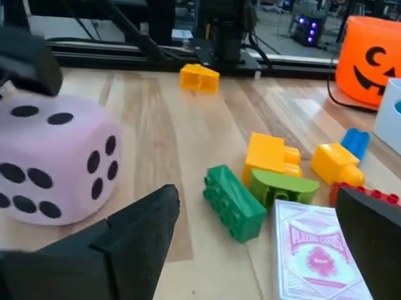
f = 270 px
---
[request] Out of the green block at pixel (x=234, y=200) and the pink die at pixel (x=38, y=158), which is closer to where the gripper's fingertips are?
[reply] green block
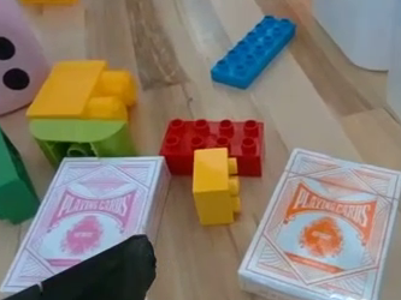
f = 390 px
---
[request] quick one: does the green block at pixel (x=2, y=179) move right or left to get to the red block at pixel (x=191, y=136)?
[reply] right
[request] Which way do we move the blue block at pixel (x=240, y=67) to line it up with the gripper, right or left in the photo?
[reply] right
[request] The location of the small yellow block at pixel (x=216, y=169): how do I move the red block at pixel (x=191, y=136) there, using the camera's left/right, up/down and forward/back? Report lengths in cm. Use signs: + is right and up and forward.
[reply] [1.9, -2.3, -3.7]
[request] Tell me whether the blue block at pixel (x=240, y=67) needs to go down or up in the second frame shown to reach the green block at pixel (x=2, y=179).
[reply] down
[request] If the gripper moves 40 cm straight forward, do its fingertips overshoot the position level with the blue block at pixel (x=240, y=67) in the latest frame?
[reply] yes
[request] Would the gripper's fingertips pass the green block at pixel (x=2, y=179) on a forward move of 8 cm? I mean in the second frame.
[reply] no
